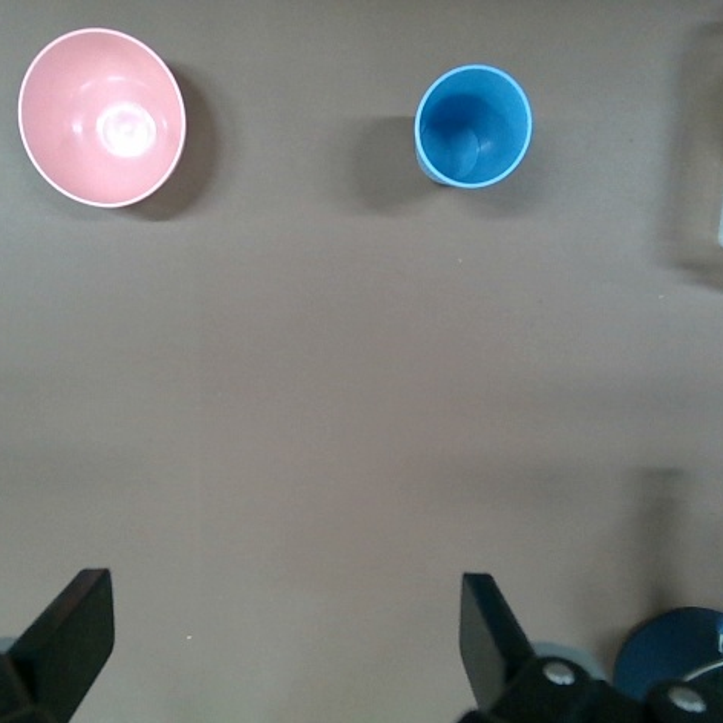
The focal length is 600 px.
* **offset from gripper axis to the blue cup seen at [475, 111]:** 13cm right / 23cm up
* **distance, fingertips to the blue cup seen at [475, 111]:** 44cm
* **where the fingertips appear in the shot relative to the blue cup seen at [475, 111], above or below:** below
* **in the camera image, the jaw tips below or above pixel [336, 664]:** above
